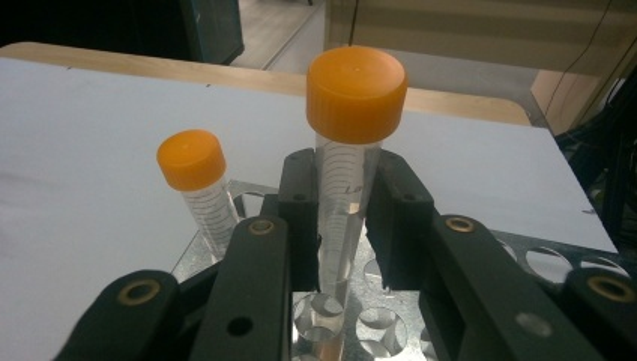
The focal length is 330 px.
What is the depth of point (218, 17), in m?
1.637
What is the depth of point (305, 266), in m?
0.079
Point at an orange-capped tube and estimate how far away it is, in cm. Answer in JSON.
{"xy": [191, 160], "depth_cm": 10.4}
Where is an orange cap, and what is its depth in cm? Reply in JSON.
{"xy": [356, 77], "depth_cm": 6.2}
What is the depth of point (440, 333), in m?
0.068
